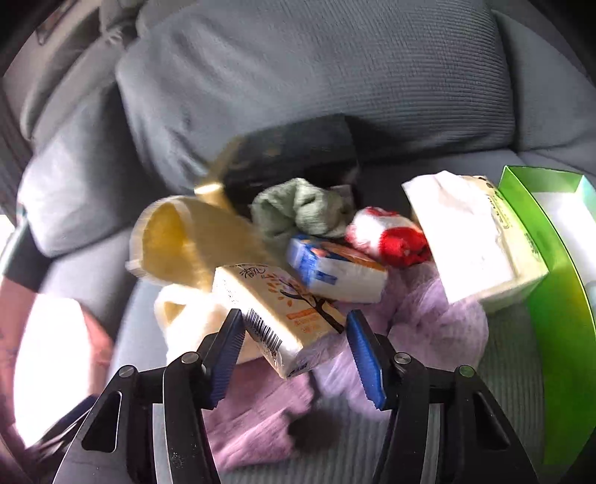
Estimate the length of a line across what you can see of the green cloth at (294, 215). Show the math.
True size ≈ 8.0 cm
Endpoints: (258, 230), (352, 193)
Size in pixels = √((352 − 258)² + (230 − 193)²) = 101 px
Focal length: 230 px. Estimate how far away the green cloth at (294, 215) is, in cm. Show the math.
Distance = focal length × true size ÷ size in pixels = 230 × 8.0 ÷ 101 = 18.2 cm
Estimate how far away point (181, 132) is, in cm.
26.8
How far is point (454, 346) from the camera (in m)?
0.100
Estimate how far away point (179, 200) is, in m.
0.150
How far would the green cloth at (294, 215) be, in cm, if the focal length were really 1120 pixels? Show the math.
Distance = focal length × true size ÷ size in pixels = 1120 × 8.0 ÷ 101 = 88.7 cm
